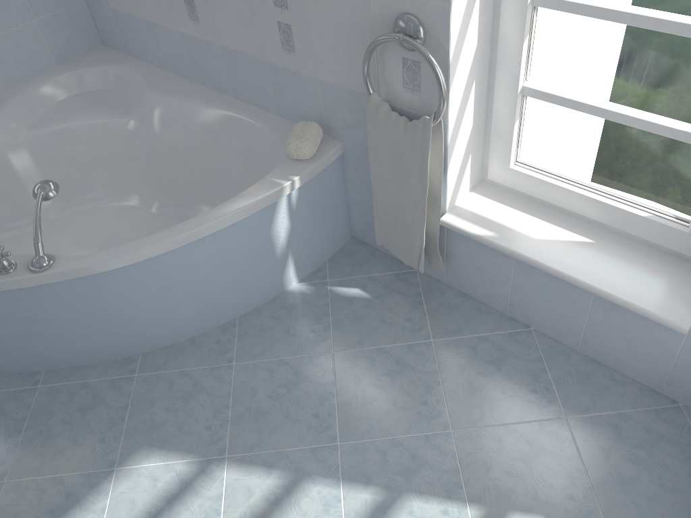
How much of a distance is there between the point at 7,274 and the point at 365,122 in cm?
118

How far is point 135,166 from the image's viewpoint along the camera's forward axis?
2599 millimetres

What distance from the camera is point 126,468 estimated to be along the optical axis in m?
1.77

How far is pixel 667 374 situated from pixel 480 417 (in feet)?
1.77

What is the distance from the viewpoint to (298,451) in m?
1.75

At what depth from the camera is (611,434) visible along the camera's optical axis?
5.56 feet

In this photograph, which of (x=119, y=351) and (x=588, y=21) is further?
(x=119, y=351)

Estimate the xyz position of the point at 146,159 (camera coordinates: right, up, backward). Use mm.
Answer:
(-847, 424, -2551)

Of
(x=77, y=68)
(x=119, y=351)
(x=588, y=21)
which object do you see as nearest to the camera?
(x=588, y=21)

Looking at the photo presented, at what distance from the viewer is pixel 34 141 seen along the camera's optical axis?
254 centimetres

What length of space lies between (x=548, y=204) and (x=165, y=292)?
126 cm

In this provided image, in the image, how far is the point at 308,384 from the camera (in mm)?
1914

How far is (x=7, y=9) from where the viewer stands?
252 cm

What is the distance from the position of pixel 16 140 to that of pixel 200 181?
2.61 ft

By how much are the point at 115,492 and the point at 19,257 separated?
76 centimetres

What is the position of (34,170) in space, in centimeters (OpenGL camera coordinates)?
(-134, 38, -257)

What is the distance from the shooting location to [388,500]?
63.9 inches

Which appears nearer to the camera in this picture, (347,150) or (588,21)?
(588,21)

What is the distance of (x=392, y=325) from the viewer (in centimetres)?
205

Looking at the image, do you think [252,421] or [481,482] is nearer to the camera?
[481,482]

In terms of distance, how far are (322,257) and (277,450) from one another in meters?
0.78

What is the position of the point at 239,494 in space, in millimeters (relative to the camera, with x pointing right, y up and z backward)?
(-296, -661, -1676)

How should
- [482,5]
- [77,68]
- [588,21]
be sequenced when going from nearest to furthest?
[588,21]
[482,5]
[77,68]
